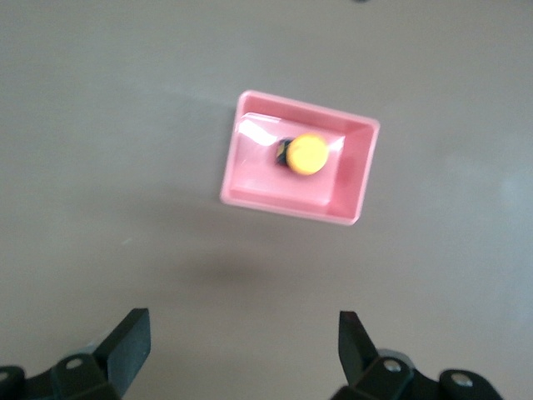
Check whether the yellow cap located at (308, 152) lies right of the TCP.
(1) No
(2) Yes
2
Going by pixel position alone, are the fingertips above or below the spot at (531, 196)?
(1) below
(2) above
1
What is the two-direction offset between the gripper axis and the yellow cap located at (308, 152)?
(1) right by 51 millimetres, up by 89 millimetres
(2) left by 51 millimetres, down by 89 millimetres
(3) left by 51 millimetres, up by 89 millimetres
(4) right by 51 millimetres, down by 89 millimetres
1
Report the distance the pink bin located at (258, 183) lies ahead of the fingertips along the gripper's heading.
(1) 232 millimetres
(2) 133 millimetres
1
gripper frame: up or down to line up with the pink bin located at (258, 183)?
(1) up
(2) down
1
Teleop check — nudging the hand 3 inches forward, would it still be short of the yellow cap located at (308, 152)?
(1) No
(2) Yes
2
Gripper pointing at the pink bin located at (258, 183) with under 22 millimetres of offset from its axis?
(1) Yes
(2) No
2
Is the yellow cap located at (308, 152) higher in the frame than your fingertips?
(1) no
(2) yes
2
